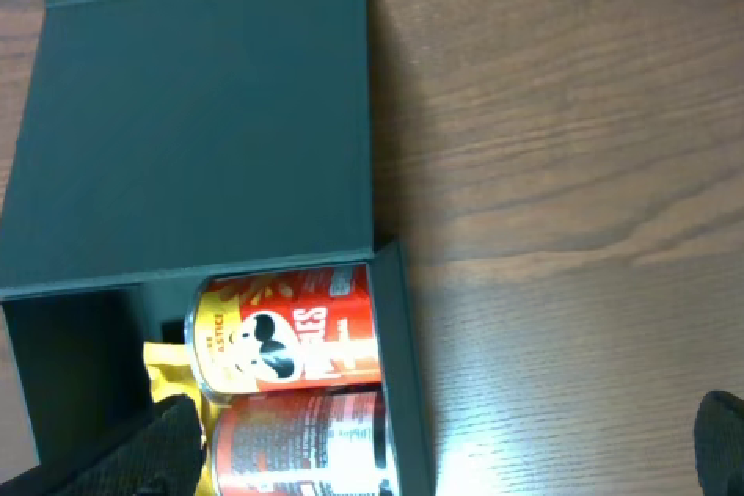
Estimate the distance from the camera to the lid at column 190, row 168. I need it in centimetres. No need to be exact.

26 centimeters

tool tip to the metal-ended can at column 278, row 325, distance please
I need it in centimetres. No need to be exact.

18 centimeters

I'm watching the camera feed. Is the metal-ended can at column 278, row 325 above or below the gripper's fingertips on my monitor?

above

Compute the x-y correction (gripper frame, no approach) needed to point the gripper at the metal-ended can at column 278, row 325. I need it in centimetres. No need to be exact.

left: 8 centimeters and down: 7 centimeters

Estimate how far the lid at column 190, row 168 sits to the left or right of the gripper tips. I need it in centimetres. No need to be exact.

left: 13 centimeters

